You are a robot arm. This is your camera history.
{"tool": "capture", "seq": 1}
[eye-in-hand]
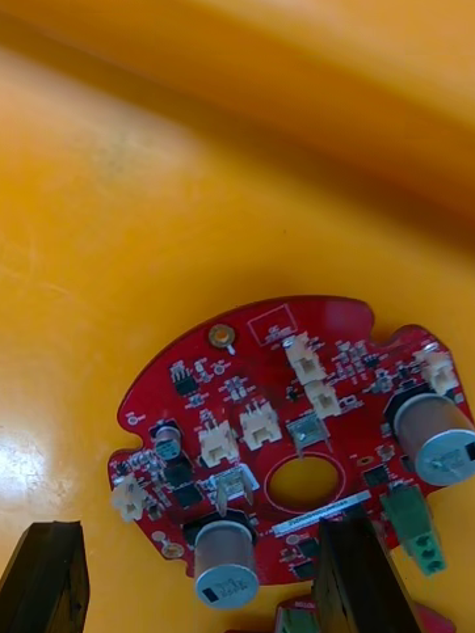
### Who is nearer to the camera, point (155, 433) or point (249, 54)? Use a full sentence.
Of point (249, 54) and point (155, 433), the one nearer the lens is point (249, 54).

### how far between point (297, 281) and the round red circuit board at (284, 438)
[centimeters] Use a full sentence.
In the real scene, point (297, 281) and the round red circuit board at (284, 438) are separated by 3.9 centimeters, point to point.

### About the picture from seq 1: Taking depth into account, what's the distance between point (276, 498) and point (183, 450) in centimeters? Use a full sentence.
The real-world distance between point (276, 498) and point (183, 450) is approximately 3.2 centimeters.

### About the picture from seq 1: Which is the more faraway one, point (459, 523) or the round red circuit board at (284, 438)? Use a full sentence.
Given point (459, 523) and the round red circuit board at (284, 438), the farther one from the lens is point (459, 523).

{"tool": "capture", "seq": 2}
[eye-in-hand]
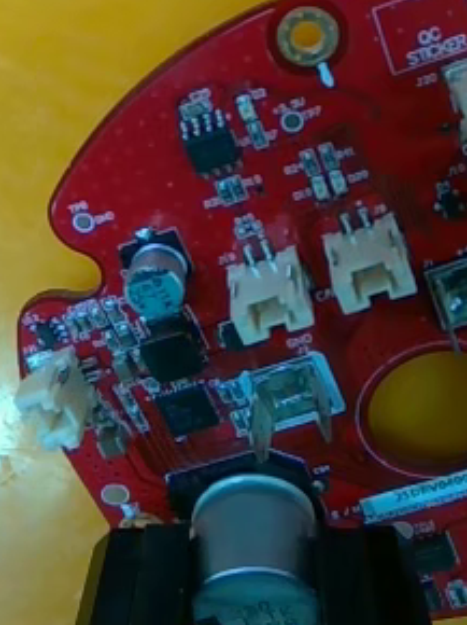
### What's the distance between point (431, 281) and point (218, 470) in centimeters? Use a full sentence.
Point (431, 281) and point (218, 470) sit about 3.7 centimeters from each other.

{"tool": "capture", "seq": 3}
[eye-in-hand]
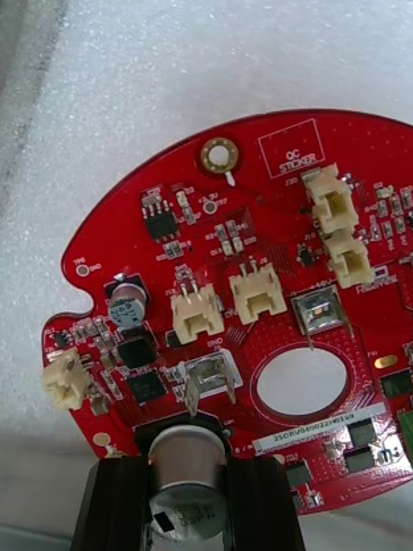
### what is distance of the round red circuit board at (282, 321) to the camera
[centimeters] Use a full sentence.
Judging by eye, the round red circuit board at (282, 321) is 11.2 centimeters from the camera.

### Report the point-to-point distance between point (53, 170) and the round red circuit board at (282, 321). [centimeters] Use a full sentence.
From point (53, 170) to the round red circuit board at (282, 321) it is 5.9 centimeters.

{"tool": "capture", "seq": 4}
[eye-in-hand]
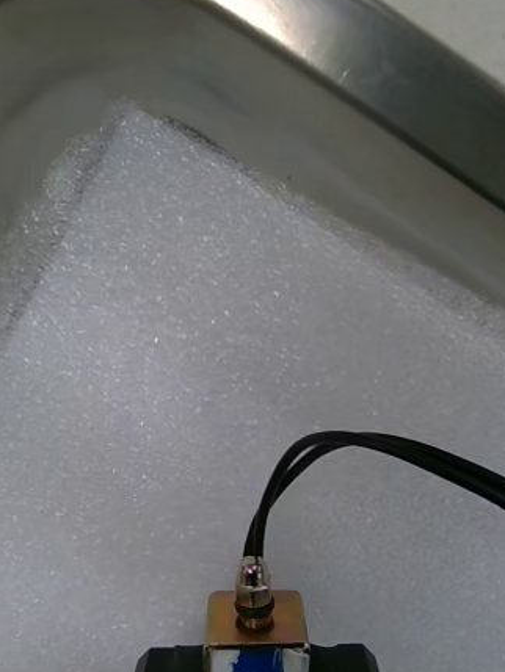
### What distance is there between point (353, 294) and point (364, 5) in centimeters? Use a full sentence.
The 3D distance between point (353, 294) and point (364, 5) comes to 4.5 centimeters.

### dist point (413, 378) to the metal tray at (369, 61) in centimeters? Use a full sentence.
The Euclidean distance from point (413, 378) to the metal tray at (369, 61) measures 5.4 centimeters.

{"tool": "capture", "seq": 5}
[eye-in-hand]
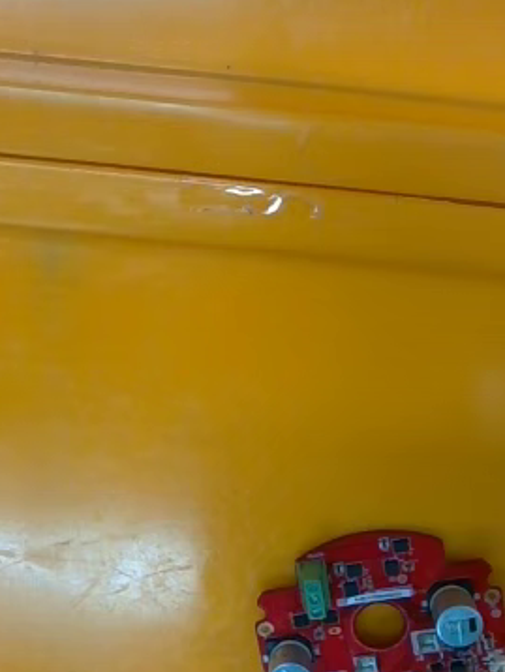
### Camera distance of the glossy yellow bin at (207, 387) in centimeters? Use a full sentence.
The glossy yellow bin at (207, 387) has a depth from the camera of 24.8 centimeters.

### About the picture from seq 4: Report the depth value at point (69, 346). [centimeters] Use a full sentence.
From where the picture was taken, point (69, 346) is about 10.6 centimeters away.

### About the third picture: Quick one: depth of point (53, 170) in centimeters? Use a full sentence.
The range from the camera to point (53, 170) is 11.2 centimeters.

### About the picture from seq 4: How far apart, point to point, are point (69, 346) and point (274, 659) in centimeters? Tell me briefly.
Straight-line distance, point (69, 346) to point (274, 659): 6.0 centimeters.

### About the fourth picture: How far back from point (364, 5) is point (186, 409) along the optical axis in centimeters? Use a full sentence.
Taking point (364, 5) as the reference, point (186, 409) is farther away by 3.4 centimeters.

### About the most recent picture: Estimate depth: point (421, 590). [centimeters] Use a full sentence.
The depth at point (421, 590) is 26.5 centimeters.

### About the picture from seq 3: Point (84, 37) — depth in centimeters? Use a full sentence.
The range from the camera to point (84, 37) is 10.0 centimeters.

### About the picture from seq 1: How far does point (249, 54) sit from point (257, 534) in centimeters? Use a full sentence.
Going straight from point (257, 534) to point (249, 54) covers 12.3 centimeters.

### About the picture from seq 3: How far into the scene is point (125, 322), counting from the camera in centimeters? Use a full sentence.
Point (125, 322) has a depth from the camera of 10.7 centimeters.

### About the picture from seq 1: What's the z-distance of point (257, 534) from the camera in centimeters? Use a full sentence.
The z-distance from the camera to point (257, 534) is 14.5 centimeters.

